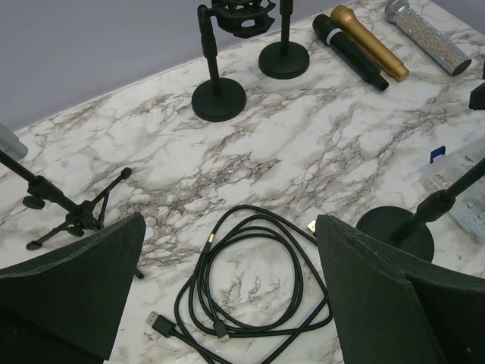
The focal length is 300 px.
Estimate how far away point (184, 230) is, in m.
0.471
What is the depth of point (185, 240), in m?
0.462
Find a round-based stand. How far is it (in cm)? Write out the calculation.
Location: (211, 108)
Edges: (192, 104), (245, 95)
Apparent size = √((245 − 192)² + (104 − 95)²) = 54 px
Real size ≈ 10.8 cm
Depth = focal length × real size / apparent size = 300 × 10.8 / 54 = 60.0 cm
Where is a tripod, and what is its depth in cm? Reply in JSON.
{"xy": [79, 218], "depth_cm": 41.7}
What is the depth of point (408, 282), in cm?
6.9
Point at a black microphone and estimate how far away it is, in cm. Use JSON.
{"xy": [330, 34], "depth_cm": 63.3}
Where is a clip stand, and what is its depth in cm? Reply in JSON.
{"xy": [285, 58], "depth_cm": 62.7}
